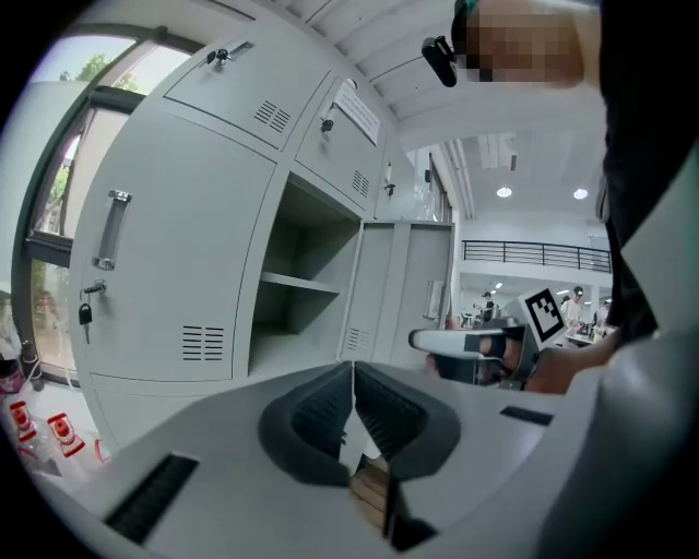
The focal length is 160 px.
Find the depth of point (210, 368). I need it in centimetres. 21.2 cm.
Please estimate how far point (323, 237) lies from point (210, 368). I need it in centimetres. 52.3 cm.
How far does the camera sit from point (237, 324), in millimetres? 250 mm.
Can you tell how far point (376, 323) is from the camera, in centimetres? 42.5 cm.
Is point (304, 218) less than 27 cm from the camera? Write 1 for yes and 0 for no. 0
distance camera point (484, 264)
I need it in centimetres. 479.9 cm.
